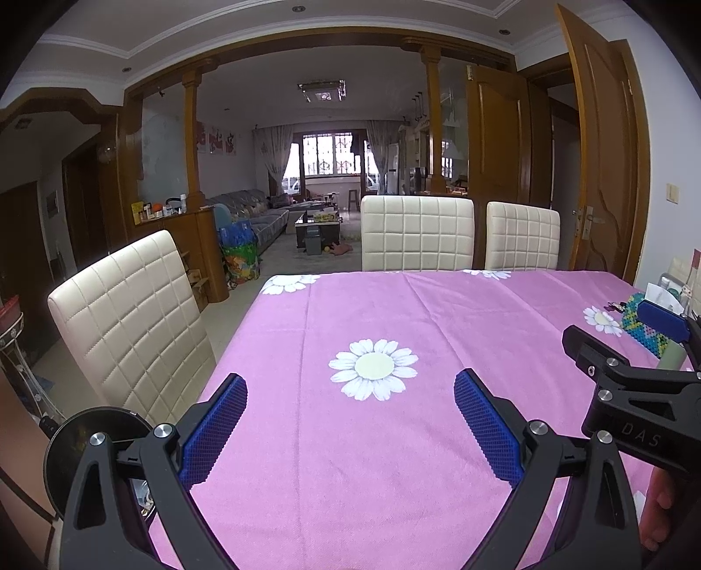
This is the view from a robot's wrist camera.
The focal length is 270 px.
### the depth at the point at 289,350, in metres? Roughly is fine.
0.43 metres

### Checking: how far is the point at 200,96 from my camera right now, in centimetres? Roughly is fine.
237 centimetres

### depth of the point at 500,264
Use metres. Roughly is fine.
0.87 metres

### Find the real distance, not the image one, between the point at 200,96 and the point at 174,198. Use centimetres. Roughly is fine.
167 centimetres

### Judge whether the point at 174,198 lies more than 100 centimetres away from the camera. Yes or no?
Yes

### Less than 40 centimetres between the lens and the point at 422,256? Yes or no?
No

